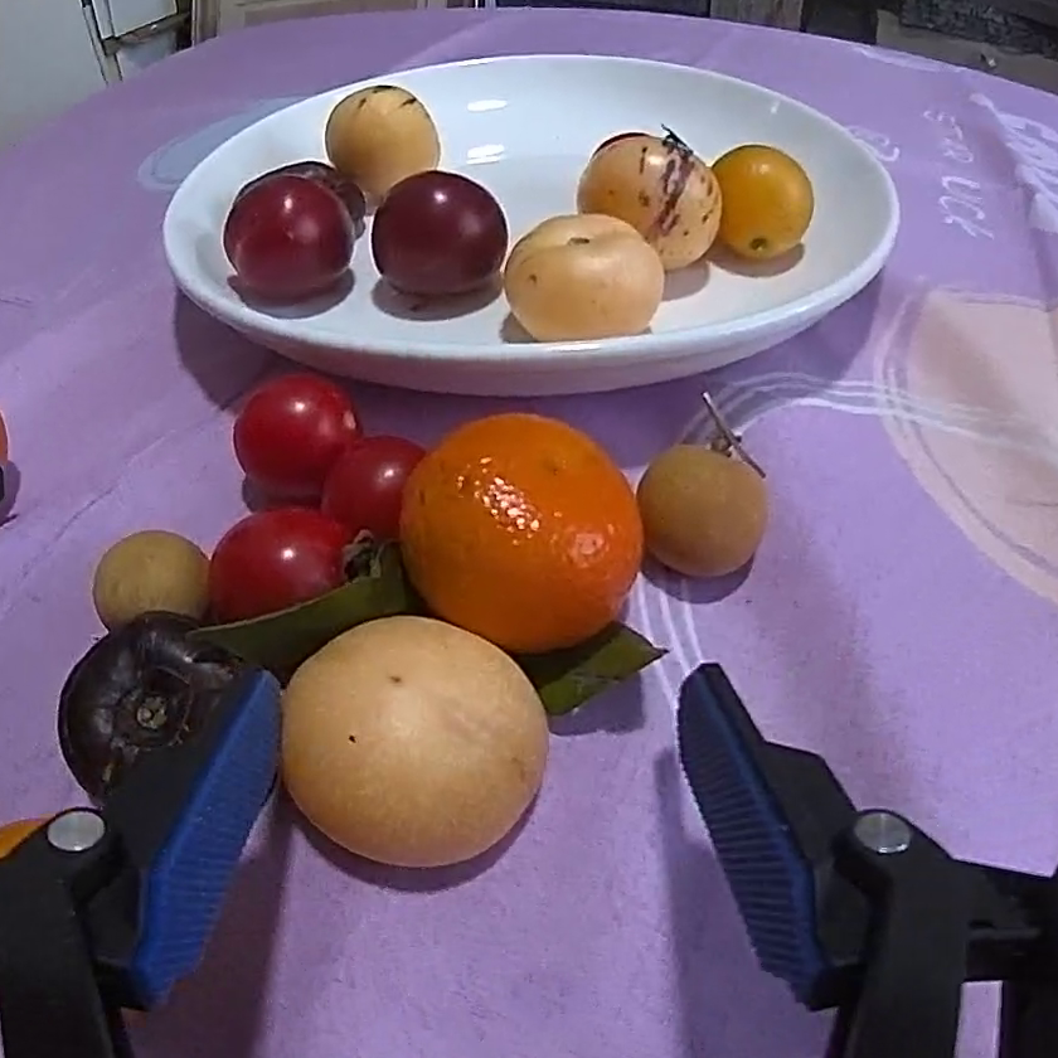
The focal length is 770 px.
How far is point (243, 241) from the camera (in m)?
0.220
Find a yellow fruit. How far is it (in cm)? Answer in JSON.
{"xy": [765, 189], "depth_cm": 21.6}
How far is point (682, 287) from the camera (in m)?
0.231
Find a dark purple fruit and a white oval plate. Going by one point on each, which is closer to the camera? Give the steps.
Dark purple fruit: pixel (436, 234), depth ≈ 21.3 cm
White oval plate: pixel (520, 120), depth ≈ 33.4 cm
Compare the depths: 21.3 < 33.4
Answer: dark purple fruit
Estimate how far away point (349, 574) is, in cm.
14.5
